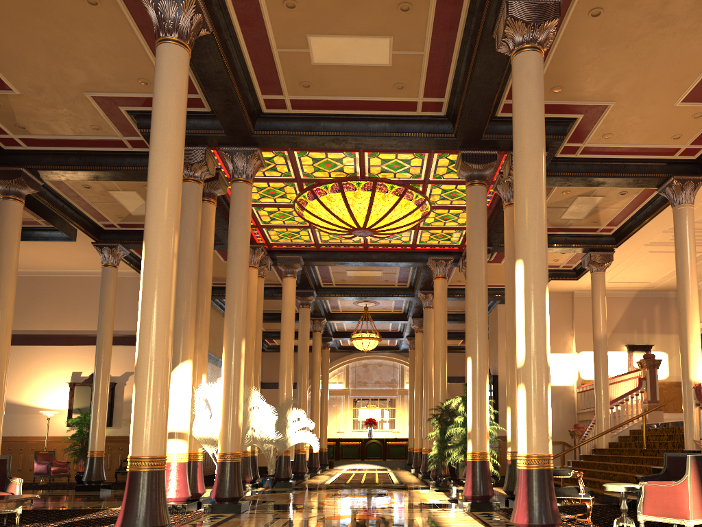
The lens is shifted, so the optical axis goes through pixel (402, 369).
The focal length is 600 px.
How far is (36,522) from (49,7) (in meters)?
6.50

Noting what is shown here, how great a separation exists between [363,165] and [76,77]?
15.5ft

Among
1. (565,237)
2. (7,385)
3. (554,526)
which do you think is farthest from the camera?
(7,385)

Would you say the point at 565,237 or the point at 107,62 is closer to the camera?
the point at 107,62

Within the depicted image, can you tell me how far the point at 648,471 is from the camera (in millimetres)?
10582

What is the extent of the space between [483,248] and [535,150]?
3447mm

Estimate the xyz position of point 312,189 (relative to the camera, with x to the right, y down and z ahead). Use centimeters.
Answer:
(-174, -358, 1185)

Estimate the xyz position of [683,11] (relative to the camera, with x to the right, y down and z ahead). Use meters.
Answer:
(3.39, -4.32, 7.20)

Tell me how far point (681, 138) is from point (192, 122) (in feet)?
26.6

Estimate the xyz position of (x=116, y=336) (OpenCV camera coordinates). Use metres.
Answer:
(-8.40, -0.99, 17.79)

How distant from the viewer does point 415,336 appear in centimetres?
2303

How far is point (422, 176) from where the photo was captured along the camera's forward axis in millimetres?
11544

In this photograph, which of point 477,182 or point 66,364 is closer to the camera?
point 477,182

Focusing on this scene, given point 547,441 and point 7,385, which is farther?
point 7,385

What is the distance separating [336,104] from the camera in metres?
9.14

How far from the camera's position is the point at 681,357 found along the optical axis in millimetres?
10735

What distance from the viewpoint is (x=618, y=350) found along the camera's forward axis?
20.5 meters

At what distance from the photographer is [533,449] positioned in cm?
603

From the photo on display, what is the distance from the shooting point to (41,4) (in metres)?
7.05

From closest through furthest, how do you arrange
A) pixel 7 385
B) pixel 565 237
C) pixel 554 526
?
pixel 554 526
pixel 565 237
pixel 7 385

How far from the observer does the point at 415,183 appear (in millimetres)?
11735

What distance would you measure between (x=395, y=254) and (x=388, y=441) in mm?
13787

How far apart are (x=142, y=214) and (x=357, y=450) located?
55.4 feet
